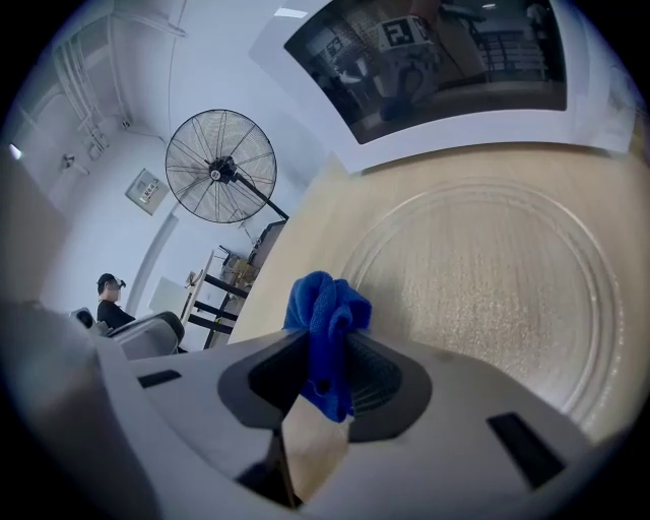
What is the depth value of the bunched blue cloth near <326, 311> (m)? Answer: 0.102 m
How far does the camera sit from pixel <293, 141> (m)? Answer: 1.004 m
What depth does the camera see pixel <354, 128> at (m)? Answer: 0.172 m
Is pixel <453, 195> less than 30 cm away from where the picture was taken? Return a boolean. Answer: True
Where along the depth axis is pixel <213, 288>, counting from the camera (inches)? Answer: 88.3 in
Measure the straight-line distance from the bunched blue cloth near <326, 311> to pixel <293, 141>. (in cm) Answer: 130.6 cm
